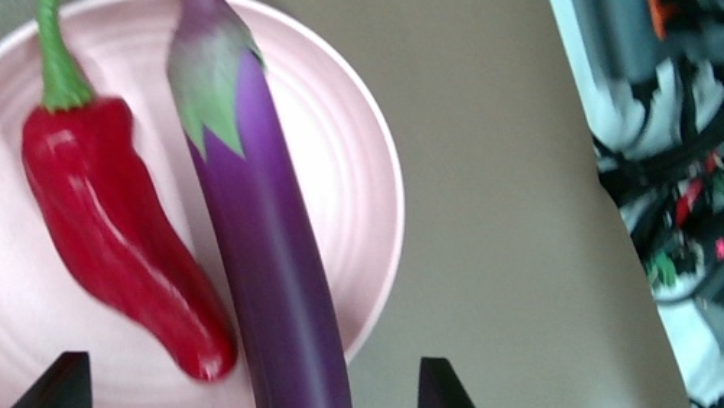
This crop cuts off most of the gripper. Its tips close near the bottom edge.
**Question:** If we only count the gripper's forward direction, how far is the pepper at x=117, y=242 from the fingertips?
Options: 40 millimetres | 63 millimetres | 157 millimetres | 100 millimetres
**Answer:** 40 millimetres

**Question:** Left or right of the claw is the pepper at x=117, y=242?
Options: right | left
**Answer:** left

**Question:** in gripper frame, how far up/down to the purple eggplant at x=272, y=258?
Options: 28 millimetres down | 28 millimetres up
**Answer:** 28 millimetres up

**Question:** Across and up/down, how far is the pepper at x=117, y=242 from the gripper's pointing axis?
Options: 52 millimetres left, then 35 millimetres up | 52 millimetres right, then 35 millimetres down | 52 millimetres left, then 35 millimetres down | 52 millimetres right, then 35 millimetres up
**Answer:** 52 millimetres left, then 35 millimetres up

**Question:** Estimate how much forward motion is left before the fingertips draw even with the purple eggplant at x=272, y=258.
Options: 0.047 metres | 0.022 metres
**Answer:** 0.047 metres

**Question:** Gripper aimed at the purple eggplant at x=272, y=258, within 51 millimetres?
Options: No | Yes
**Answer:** Yes

